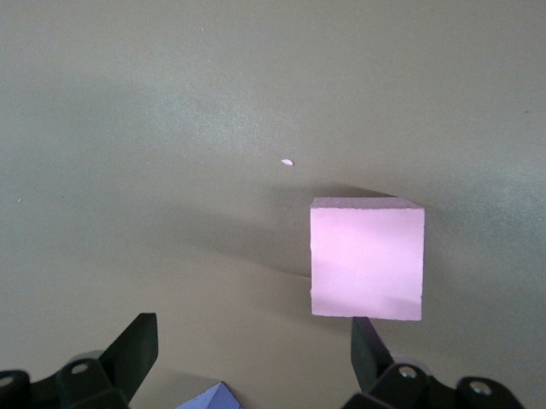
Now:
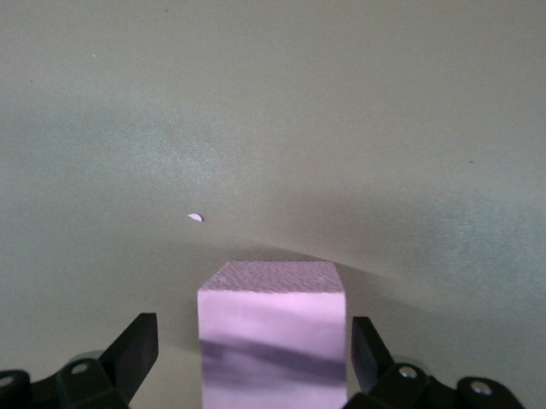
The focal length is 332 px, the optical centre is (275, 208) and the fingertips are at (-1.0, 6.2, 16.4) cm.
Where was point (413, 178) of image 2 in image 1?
[473, 127]
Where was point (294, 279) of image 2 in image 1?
[379, 204]
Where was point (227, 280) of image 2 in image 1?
[326, 204]
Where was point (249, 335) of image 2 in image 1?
[348, 241]
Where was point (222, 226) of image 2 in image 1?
[310, 169]
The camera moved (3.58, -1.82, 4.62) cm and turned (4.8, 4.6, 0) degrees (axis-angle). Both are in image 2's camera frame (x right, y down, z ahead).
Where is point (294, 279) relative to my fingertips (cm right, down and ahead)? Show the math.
Match in image 1: (379, 204)
Lens distortion: small
Corrected for the turn = (379, 204) rotated by (-4.8, -4.6, 0) degrees = (351, 232)
Disparity in x = 351 - 294 = 57 px
Pixels from centre = 351 - 275 = 76 px
Depth = (focal length × move right - pixels from centre × move ahead) / disparity = (332 × 3.58 - 76 × 4.62) / 57 = (1188.56 - 351.12) / 57 = 837.44 / 57 = 14.7 cm
Right of the camera = (x - centre x) × depth / focal length = (294 - 275) × 14.7 / 332 = 0.8 cm
Down from the camera = (y - centre y) × depth / focal length = (279 - 208) × 14.7 / 332 = 3.1 cm
Offset = (right, down, depth) - fingertips = (0.8, 3.1, 14.7) - (-1.0, 6.2, 16.4) = (1.8, -3.1, -1.7) cm
Between the fingers? no
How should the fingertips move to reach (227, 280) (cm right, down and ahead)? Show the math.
Match in image 1: (326, 204)
Lens distortion: small
Corrected for the turn = (326, 204) rotated by (-4.8, -4.6, 0) degrees = (299, 232)
Disparity in x = 299 - 227 = 72 px
Pixels from centre = 299 - 275 = 24 px
Depth = (focal length × move right - pixels from centre × move ahead) / disparity = (332 × 3.58 - 24 × 4.62) / 72 = (1188.56 - 110.88) / 72 = 1077.68 / 72 = 15.0 cm
Right of the camera = (x - centre x) × depth / focal length = (227 - 275) × 15.0 / 332 = -2.2 cm
Down from the camera = (y - centre y) × depth / focal length = (280 - 208) × 15.0 / 332 = 3.3 cm
Offset = (right, down, depth) - fingertips = (-2.2, 3.3, 15.0) - (-1.0, 6.2, 16.4) = (-1.2, -2.9, -1.4) cm
Between the fingers? no
